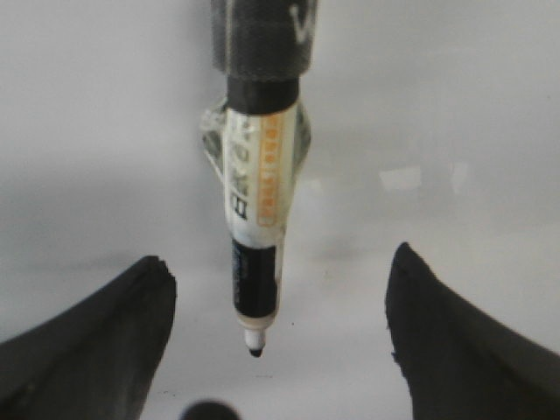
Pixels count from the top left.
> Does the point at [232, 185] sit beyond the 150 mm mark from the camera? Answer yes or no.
no
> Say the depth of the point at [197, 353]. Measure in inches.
approx. 7.4 in
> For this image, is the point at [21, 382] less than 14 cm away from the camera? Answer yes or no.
yes
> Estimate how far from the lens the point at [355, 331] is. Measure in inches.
approx. 7.4 in
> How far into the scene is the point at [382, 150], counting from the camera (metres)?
approx. 0.133 m
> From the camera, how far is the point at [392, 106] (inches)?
approx. 4.9 in
